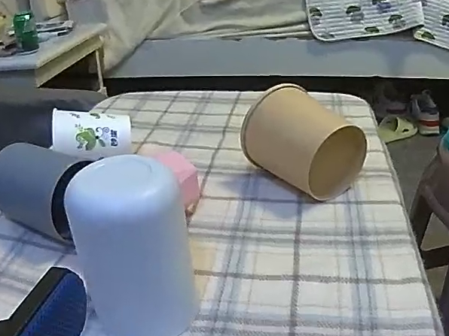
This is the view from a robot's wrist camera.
- What's the end-to-end length of the tan cup seen at 291,134?
- 115 mm.
- How wide must the gripper open to fit around the tan cup seen at 291,134?
- 73 mm.
